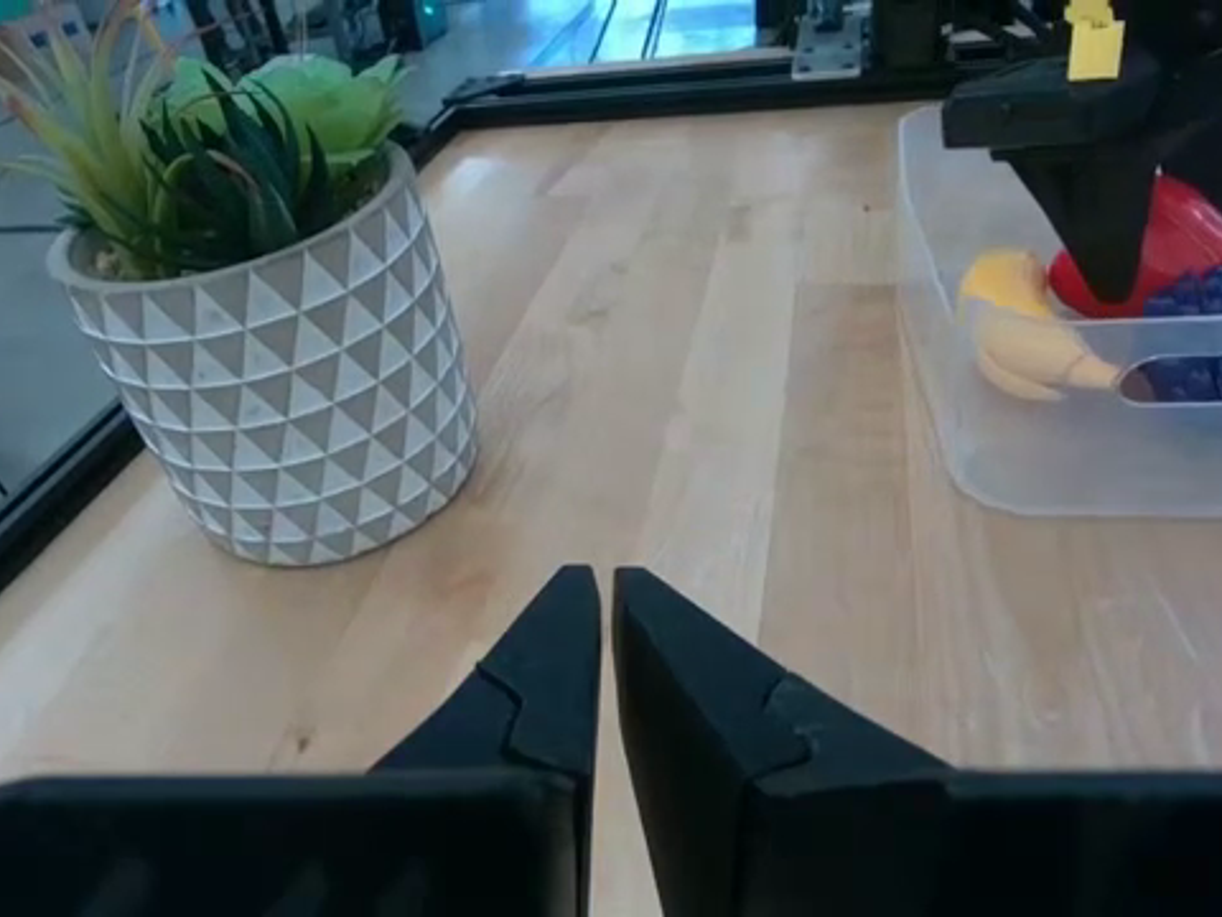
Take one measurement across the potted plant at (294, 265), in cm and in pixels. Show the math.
Physical size ≈ 12.2 cm
Edge pixels: (82, 327), (430, 227)
Size in the image = √((430 − 82)² + (327 − 227)²) = 362 px
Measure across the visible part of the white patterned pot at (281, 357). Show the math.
Physical size ≈ 12.4 cm
Edge pixels: (131, 416), (455, 330)
Size in the image = √((455 − 131)² + (416 − 330)²) = 335 px
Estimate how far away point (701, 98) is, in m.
0.669
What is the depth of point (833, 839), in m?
0.047
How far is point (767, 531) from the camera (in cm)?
30.6
